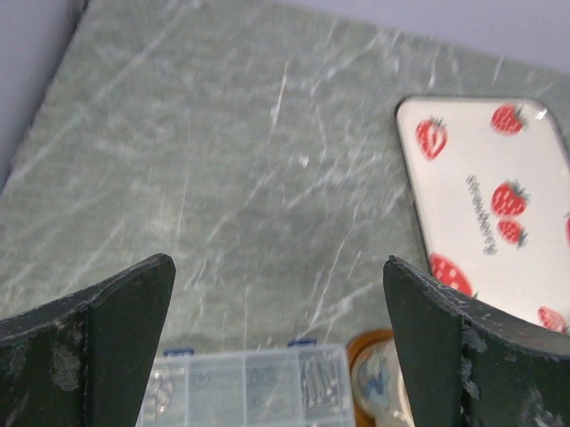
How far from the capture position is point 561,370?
0.178ft

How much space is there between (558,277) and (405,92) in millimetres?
324

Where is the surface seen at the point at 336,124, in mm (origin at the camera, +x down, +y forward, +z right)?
(-121, 521, 69)

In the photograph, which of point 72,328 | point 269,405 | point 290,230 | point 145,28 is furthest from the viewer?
point 145,28

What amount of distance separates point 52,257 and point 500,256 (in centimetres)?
52.5

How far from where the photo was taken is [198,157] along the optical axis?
47.1cm

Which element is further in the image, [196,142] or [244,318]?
[196,142]

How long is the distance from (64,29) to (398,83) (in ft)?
1.539

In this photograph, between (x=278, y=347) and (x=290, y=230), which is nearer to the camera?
(x=278, y=347)

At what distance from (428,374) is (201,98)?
468mm

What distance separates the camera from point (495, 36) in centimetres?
59.5

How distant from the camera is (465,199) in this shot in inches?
19.92

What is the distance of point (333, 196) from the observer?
48.0 cm

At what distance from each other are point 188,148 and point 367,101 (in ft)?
0.845

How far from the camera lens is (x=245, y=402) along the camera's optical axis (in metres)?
0.374

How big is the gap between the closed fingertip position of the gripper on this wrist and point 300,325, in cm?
28.7

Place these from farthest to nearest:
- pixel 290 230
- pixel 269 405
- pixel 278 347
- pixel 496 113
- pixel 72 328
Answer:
1. pixel 496 113
2. pixel 290 230
3. pixel 278 347
4. pixel 269 405
5. pixel 72 328

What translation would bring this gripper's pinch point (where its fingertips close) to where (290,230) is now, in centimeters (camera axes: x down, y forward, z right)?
(0.2, 30.6, 1.0)

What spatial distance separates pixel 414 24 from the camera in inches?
23.43

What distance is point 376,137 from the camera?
20.60 inches

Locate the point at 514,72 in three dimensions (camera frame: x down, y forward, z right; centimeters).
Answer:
(-23.0, 61.5, 37.3)

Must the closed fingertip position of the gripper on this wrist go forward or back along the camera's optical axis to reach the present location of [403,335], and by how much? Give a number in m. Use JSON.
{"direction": "back", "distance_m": 0.024}

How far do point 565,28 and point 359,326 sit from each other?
0.545m

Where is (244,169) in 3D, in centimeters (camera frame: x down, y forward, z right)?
(-5.4, 47.5, -5.0)

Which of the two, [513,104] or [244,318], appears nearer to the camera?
[244,318]

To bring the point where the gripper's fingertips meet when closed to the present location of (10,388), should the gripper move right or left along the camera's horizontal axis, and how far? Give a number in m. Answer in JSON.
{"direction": "left", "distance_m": 0.041}

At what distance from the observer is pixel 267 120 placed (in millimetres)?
506
